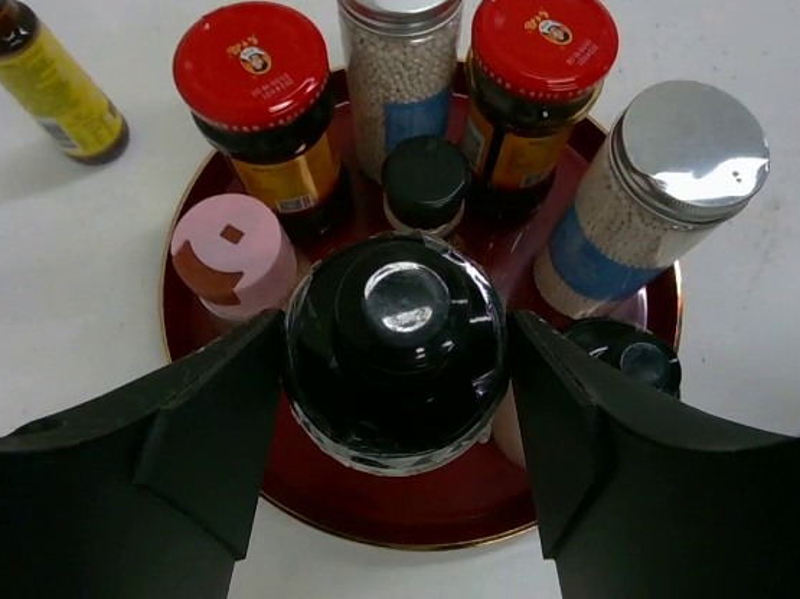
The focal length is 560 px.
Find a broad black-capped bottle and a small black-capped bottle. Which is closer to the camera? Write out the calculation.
Broad black-capped bottle: at (398, 347), depth ≈ 11.8 cm
Small black-capped bottle: at (425, 183), depth ≈ 25.0 cm
Comparison: 11.8 < 25.0
Closer: broad black-capped bottle
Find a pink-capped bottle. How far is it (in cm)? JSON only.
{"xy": [234, 255], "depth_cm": 23.4}
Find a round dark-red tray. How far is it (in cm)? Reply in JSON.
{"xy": [384, 514], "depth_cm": 29.5}
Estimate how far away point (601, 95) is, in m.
0.404
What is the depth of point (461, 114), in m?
0.386
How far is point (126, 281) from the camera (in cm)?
34.4
